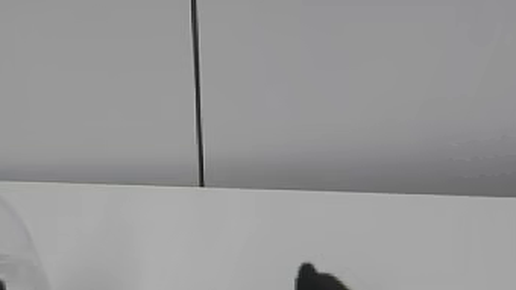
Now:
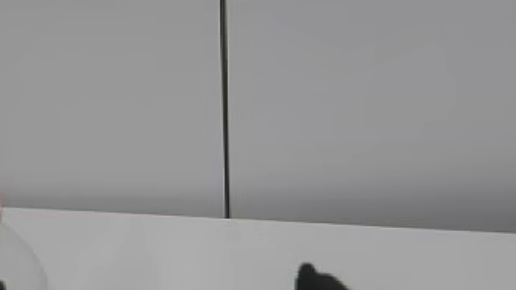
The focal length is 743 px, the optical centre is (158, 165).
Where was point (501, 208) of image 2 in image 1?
[461, 173]
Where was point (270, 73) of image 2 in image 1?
[241, 47]
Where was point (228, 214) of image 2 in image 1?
[202, 182]
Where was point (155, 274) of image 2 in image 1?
[134, 241]
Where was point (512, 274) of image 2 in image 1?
[469, 234]
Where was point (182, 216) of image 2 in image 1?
[160, 186]
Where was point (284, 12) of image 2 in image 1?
out of view
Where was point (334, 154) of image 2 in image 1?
[303, 124]
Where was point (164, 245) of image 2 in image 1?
[143, 214]
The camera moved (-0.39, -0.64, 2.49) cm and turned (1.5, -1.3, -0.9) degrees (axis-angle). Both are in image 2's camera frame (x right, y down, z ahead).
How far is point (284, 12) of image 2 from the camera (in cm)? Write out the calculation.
Match in image 1: out of view, so can't triangulate
Estimated depth ≈ 51.5 cm
